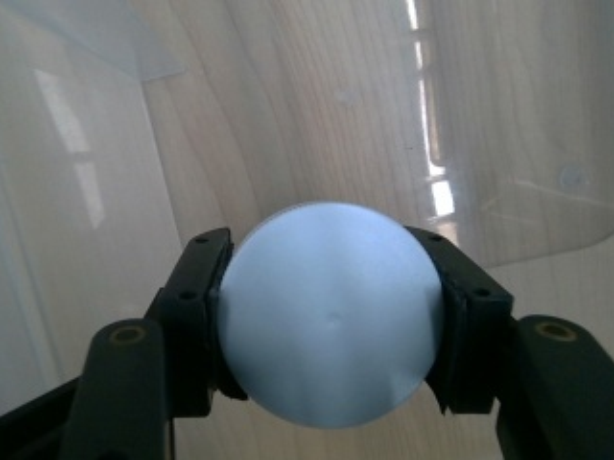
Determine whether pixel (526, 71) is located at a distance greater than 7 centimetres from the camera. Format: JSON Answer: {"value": true}
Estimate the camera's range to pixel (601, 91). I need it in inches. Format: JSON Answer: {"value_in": 6.1}
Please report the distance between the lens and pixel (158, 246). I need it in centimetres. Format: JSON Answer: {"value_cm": 15.1}
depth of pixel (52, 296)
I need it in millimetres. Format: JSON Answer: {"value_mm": 151}
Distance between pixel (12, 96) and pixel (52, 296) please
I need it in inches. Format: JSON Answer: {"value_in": 2.9}
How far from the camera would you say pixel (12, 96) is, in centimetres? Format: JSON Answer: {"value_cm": 13.8}
